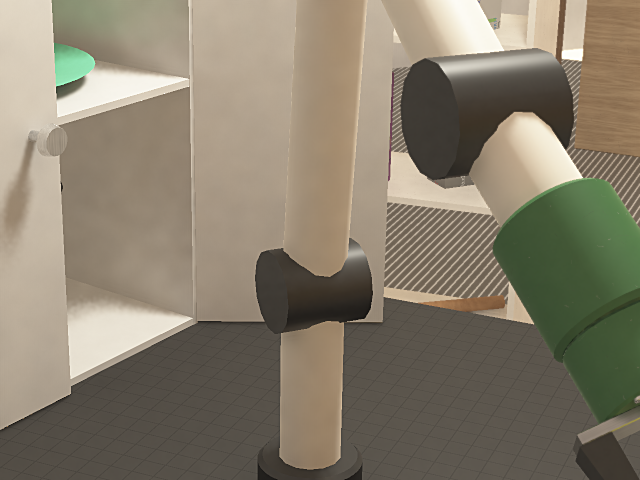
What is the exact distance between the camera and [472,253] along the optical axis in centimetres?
360.8

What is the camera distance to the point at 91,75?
132.2cm

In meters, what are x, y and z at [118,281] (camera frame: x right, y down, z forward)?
(-0.211, 0.044, 1.453)

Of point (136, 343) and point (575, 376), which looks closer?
point (575, 376)

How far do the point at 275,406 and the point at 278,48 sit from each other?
338 millimetres

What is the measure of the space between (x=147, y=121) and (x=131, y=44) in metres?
0.077

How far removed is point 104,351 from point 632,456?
1.646 feet

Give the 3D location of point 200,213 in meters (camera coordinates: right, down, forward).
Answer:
(-0.118, -0.026, 1.367)

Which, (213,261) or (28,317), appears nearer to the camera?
(28,317)

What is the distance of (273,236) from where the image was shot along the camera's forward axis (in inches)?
54.24

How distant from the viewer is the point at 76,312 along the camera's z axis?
1412mm

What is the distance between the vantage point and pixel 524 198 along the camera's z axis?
68.6cm

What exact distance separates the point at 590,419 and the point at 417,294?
138.8 cm

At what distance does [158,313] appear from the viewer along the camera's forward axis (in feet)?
4.637

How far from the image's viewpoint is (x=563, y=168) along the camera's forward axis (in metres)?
0.692

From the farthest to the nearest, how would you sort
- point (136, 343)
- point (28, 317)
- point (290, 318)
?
point (136, 343) → point (28, 317) → point (290, 318)

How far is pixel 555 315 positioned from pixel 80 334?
2.582ft

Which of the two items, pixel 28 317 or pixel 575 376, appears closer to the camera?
pixel 575 376

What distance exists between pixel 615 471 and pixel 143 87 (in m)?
0.760

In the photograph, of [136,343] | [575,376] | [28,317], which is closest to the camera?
[575,376]

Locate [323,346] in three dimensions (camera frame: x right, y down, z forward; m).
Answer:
(0.003, 0.080, 1.036)

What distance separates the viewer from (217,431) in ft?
3.929

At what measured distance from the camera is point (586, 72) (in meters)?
4.415
